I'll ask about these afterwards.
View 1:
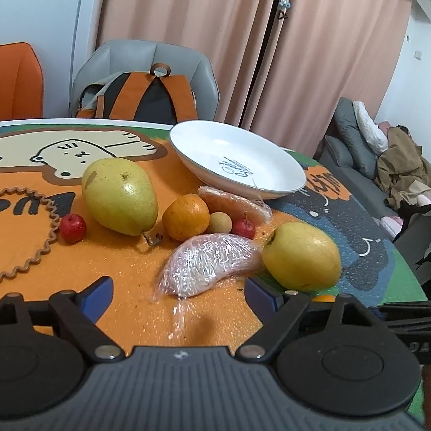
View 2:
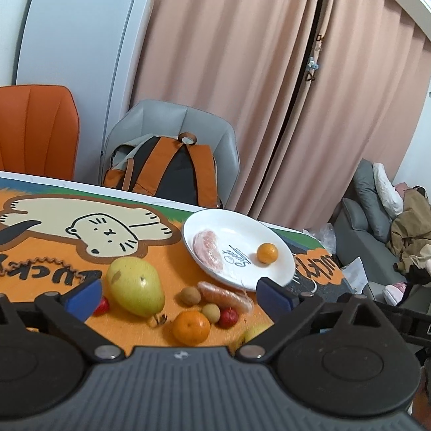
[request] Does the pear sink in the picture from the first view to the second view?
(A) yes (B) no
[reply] (A)
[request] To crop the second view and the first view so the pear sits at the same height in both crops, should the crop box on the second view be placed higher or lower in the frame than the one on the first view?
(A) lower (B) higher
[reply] (A)
